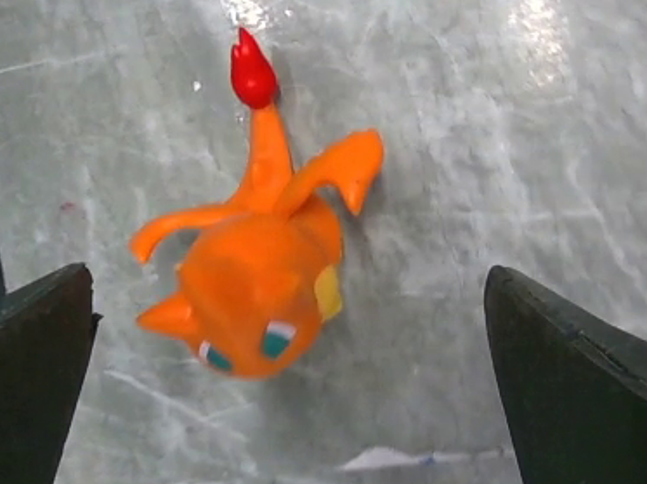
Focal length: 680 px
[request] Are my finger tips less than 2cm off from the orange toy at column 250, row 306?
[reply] Yes
